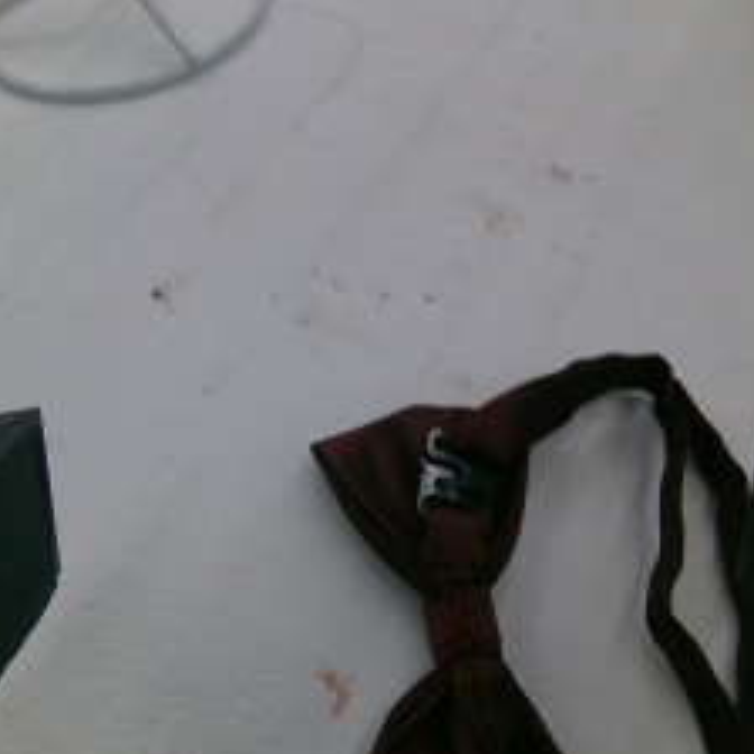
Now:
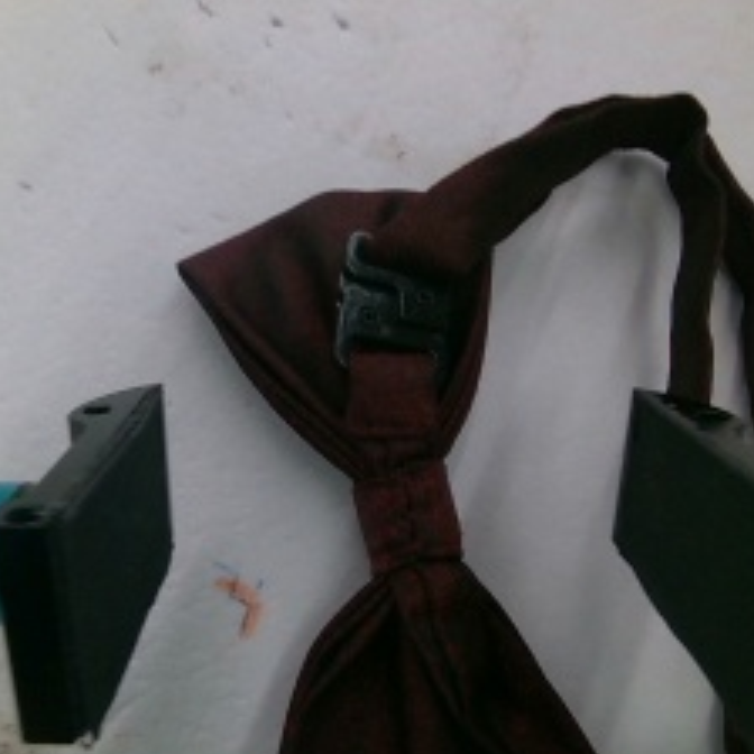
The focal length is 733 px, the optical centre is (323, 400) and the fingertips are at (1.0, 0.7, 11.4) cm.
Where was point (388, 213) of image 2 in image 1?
[456, 420]
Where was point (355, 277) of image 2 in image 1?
[432, 459]
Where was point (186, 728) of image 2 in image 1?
out of view
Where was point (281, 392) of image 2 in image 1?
[377, 533]
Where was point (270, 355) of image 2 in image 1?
[371, 507]
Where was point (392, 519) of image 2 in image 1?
[450, 623]
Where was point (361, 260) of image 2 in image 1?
[437, 448]
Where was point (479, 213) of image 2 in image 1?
[518, 423]
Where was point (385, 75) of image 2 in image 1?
[458, 334]
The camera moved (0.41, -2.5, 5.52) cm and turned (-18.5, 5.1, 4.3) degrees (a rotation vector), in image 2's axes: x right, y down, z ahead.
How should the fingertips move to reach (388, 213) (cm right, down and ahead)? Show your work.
In image 1: (456, 420)
Lens distortion: small
Corrected for the turn = (456, 420) rotated by (18.5, -5.1, -4.3) degrees = (386, 170)
Parallax in y = 170 - 213 = -43 px
Pixels from centre = 170 - 400 = -230 px
Depth = (focal length * move down - pixels from centre * move ahead) / parallax = (733 * (-2.5) - (-230) * 5.52) / (-43) = (-1832.5 - (-1269.6)) / (-43) = -562.9 / (-43) = 13.1 cm
Right of the camera = (x - centre x) * depth / focal length = (388 - 323) * 13.1 / 733 = 1.2 cm
Down from the camera = (y - centre y) * depth / focal length = (213 - 400) * 13.1 / 733 = -3.3 cm
From the fingertips = (right, down, depth) - fingertips = (1.2, -3.3, 13.1) - (1.0, 0.7, 11.4) = (0.2, -4.0, 1.7) cm
Is that point where the fingertips would close? no
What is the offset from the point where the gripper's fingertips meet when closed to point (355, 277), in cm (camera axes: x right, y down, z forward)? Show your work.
In image 1: (432, 459)
Lens distortion: small
Corrected for the turn = (432, 459) rotated by (18.5, -5.1, -4.3) degrees = (363, 213)
Parallax in y = 213 - 277 = -64 px
Pixels from centre = 213 - 400 = -187 px
Depth = (focal length * move down - pixels from centre * move ahead) / parallax = (733 * (-2.5) - (-187) * 5.52) / (-64) = (-1832.5 - (-1032.24)) / (-64) = -800.26 / (-64) = 12.5 cm
Right of the camera = (x - centre x) * depth / focal length = (355 - 323) * 12.5 / 733 = 0.5 cm
Down from the camera = (y - centre y) * depth / focal length = (277 - 400) * 12.5 / 733 = -2.1 cm
From the fingertips = (right, down, depth) - fingertips = (0.5, -2.1, 12.5) - (1.0, 0.7, 11.4) = (-0.5, -2.8, 1.1) cm
Is that point where the fingertips would close? no
